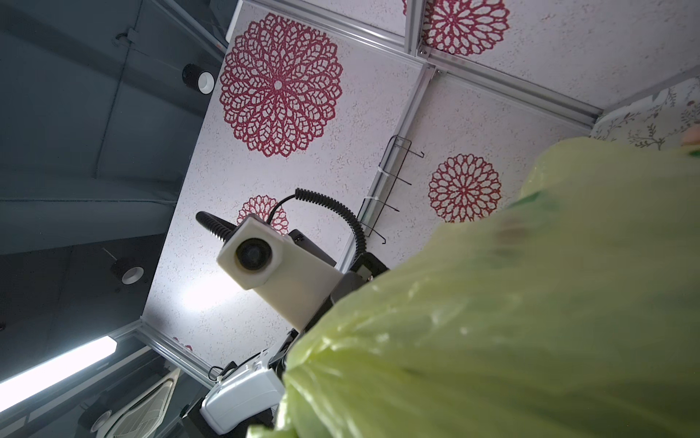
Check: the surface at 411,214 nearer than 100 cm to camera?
Yes
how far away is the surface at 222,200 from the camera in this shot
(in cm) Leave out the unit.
75.9
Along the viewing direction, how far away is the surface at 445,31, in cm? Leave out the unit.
52.5
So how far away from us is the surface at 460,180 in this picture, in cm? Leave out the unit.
62.2
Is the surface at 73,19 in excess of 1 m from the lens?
Yes
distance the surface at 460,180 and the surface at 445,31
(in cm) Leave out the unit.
31.1
